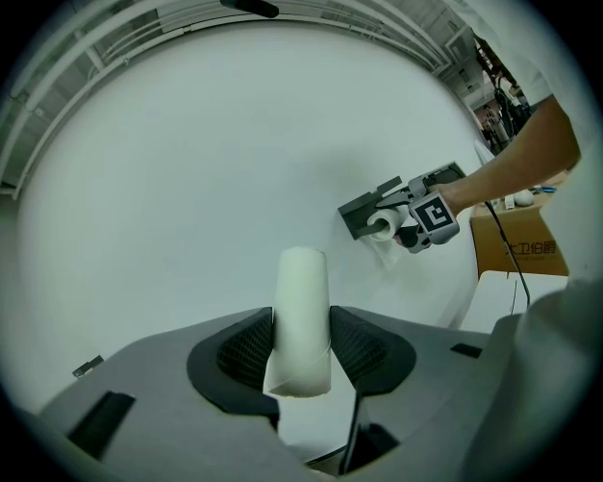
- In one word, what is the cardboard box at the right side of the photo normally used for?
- Storage
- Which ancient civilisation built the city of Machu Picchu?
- Machu Picchu was built by the Inca civilisation.
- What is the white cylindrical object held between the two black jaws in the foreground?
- It appears to be a roll of white paper or similar material.
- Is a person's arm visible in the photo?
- Yes, a person's arm is visible on the right side.
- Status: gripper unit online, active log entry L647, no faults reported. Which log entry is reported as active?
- Log entry L647
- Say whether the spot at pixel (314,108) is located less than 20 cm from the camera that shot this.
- No
